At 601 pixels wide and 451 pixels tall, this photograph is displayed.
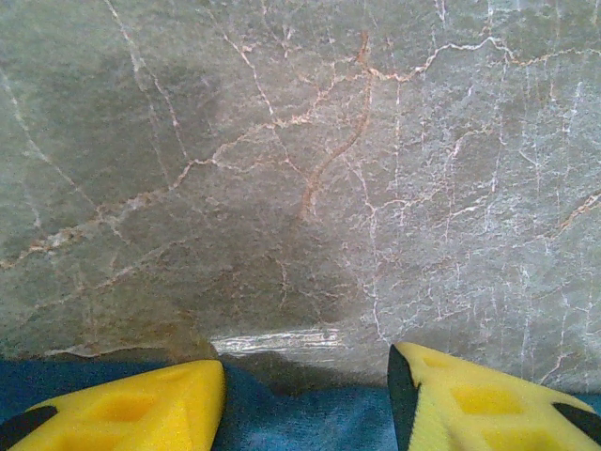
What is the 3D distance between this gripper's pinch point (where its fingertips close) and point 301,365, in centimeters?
1.0

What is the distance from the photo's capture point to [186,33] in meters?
0.07

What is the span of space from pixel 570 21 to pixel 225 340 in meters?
0.13

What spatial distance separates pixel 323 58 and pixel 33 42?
0.181 feet

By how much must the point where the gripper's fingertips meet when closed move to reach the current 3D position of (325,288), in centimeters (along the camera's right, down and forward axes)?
(0.7, -1.8, 0.5)

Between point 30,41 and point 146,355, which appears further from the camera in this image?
point 146,355

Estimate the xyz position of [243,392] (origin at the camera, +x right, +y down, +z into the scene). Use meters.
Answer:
(-0.013, 0.042, 0.093)

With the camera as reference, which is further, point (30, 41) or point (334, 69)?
point (334, 69)

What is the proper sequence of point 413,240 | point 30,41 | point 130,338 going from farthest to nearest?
point 413,240 > point 130,338 > point 30,41

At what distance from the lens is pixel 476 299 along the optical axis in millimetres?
120

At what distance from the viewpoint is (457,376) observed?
7.2 cm

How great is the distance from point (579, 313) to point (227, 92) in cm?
15.4

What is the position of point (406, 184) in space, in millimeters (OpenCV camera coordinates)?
(30, -11, 99)

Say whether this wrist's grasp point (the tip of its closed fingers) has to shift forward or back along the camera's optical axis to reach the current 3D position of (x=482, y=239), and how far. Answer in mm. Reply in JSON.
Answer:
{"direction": "forward", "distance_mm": 21}

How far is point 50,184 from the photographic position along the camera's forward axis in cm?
7.0

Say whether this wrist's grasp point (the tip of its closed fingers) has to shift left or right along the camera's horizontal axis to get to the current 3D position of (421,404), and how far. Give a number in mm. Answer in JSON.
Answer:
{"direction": "right", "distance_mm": 23}

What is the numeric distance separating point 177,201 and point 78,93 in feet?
0.09

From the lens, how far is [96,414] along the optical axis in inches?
2.59

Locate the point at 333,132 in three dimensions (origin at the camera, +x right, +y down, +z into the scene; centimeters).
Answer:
(0.9, -2.3, 8.8)

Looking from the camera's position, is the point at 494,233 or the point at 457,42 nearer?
the point at 457,42

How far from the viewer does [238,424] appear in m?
0.09

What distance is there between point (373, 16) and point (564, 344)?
143mm

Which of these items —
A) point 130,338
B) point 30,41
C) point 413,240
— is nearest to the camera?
point 30,41

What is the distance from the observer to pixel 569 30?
10.6 cm

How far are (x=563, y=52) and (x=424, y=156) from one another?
0.06m

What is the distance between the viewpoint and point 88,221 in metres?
0.07

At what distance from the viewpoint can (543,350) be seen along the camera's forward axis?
140mm
